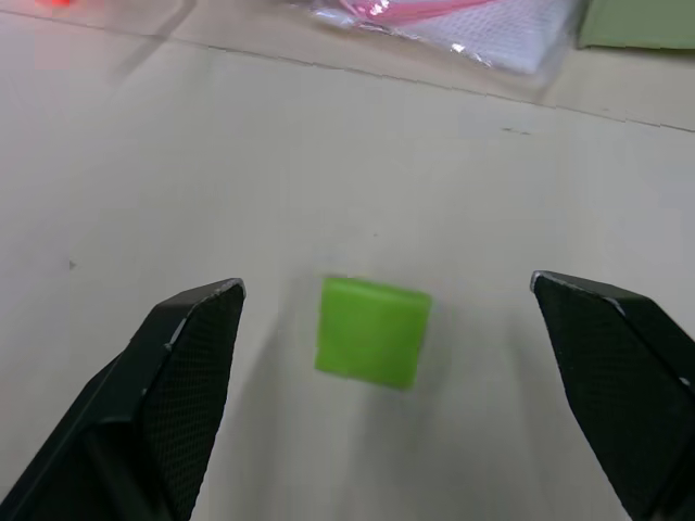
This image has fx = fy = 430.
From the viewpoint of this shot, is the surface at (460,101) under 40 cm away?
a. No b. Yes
b
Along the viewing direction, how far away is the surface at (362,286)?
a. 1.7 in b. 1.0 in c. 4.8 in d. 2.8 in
c
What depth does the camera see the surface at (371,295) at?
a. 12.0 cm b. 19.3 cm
a
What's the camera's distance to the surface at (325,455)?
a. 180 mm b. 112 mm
b
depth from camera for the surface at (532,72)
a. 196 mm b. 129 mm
a
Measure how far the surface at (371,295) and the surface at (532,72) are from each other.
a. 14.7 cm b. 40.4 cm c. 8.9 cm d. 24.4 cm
a
